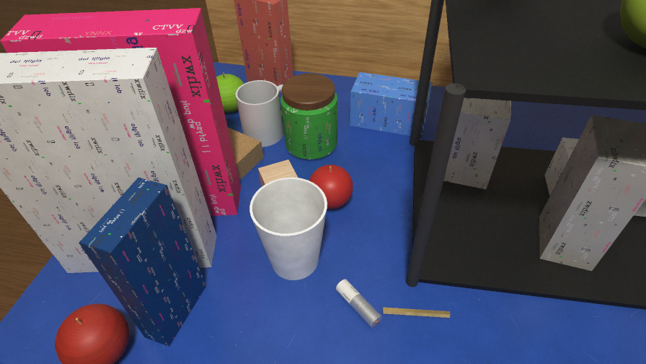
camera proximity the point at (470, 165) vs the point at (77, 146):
The point at (77, 146).
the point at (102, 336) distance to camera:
46.4 cm.
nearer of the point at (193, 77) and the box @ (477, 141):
The point at (193, 77).
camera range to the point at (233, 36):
99.4 cm.
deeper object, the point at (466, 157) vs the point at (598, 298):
The point at (466, 157).
